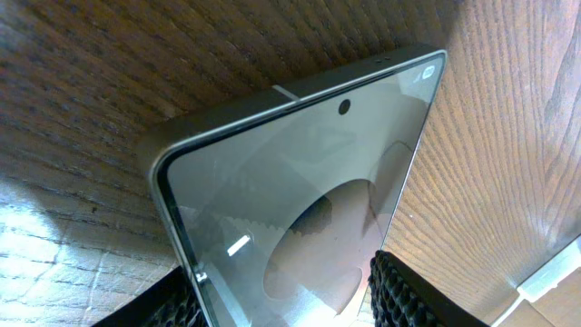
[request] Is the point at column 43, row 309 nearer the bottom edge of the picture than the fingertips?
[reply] yes
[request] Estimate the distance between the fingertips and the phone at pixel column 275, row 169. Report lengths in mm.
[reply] approx 42 millimeters
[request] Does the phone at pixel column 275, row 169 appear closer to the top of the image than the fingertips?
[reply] yes
